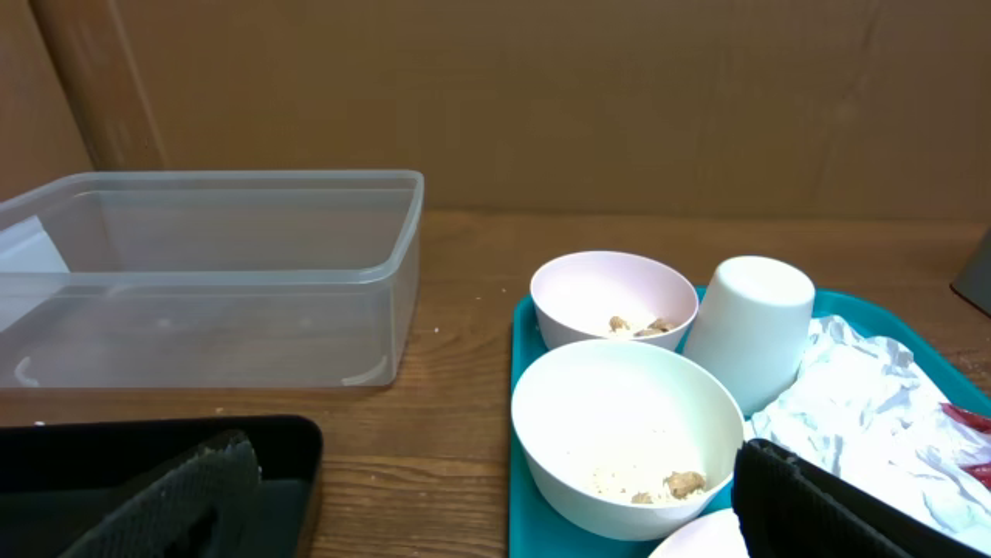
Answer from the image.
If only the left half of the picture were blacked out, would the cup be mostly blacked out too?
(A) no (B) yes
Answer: A
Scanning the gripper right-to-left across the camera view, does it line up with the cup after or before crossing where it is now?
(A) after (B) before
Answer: B
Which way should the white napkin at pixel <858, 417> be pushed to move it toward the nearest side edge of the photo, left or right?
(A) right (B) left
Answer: A
